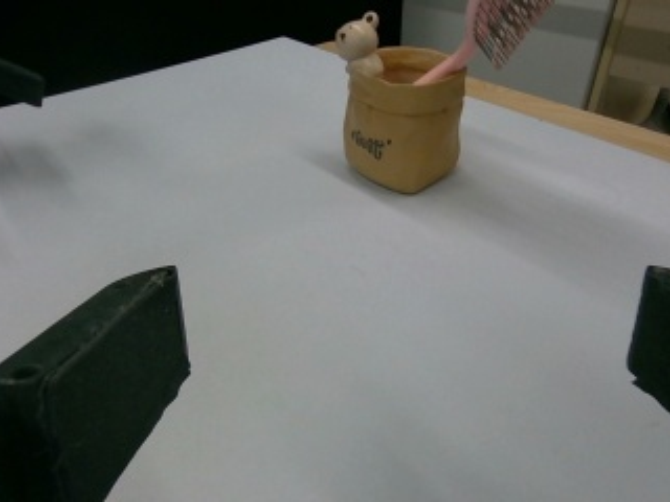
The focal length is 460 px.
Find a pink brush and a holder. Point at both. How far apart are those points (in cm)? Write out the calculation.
Pink brush: pixel (493, 32), depth ≈ 25.6 cm
Holder: pixel (405, 120), depth ≈ 28.0 cm
Offset across the image ≈ 6.4 cm
Depth offset = 28.0 - 25.6 = 2.4 cm
Distance = √(offset across the image² + depth offset²) = √(6.4² + 2.4²) = 6.8 cm
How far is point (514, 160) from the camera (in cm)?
34.8
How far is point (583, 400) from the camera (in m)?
0.19
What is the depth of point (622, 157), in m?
0.35
